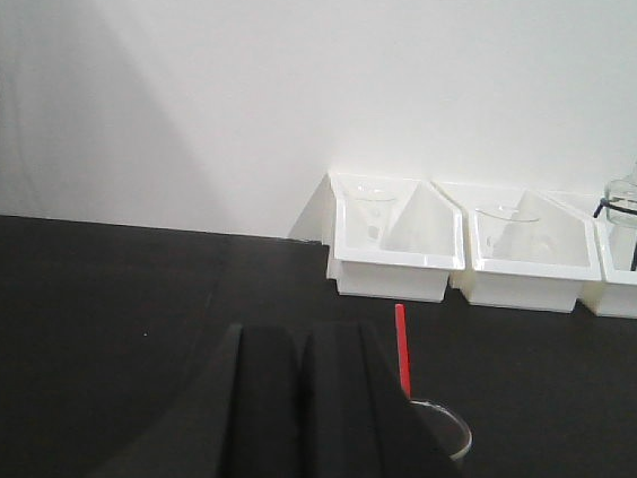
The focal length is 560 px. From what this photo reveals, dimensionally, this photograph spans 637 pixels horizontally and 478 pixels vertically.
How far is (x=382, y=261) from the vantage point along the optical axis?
65.2 cm

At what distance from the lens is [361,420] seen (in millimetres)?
84

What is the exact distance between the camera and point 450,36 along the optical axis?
31.71 inches

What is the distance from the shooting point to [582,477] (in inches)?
16.49

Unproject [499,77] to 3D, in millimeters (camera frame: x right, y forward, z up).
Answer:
(266, 827, 238)

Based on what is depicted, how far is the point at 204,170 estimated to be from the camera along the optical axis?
0.843m

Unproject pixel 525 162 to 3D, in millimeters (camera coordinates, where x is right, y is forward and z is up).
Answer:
(318, 870, 119)

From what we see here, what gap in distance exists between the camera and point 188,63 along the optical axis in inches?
31.34

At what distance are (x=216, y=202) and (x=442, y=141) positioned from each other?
35.9 centimetres

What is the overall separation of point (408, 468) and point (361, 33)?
2.606ft

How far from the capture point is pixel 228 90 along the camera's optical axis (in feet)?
2.661

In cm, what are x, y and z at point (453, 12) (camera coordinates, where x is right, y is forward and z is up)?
(19.2, 79.6, 32.3)

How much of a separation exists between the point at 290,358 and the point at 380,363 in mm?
16

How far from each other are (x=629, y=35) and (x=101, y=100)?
77.3cm

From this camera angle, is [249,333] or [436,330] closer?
[249,333]

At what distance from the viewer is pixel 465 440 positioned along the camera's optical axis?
33.4 centimetres

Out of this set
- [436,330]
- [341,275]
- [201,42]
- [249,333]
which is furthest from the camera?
[201,42]

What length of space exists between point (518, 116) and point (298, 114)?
33.1cm

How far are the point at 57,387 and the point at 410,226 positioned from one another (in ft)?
1.780

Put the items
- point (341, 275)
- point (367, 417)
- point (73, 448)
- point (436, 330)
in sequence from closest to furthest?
point (367, 417)
point (73, 448)
point (436, 330)
point (341, 275)

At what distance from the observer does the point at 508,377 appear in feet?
1.780

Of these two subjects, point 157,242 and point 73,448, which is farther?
point 157,242

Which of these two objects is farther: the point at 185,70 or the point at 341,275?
the point at 185,70
